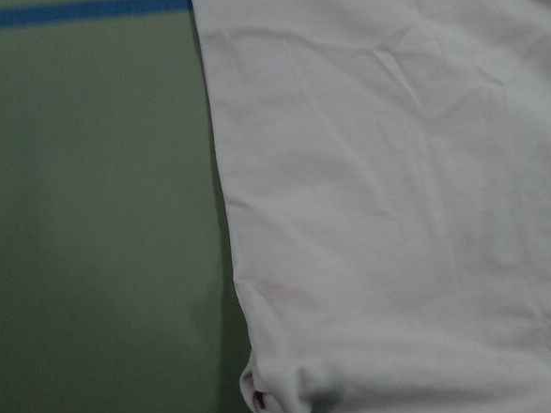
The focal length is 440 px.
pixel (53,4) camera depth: 23.9 cm
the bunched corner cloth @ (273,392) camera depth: 16.5 cm
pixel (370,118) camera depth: 22.1 cm
